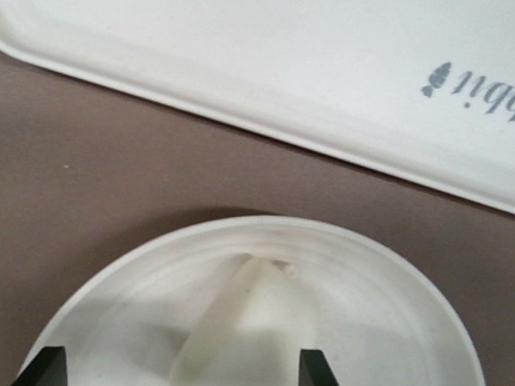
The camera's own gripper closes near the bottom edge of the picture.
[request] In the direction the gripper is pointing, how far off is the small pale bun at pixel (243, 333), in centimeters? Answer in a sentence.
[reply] Moving straight along its axis, the tool tip reaches the level of the small pale bun at pixel (243, 333) after 0.8 cm.
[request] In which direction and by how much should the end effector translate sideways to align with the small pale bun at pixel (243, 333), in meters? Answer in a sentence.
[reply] Seen from the wrist camera, the small pale bun at pixel (243, 333) is offset from the fingertips by 0.022 m right.
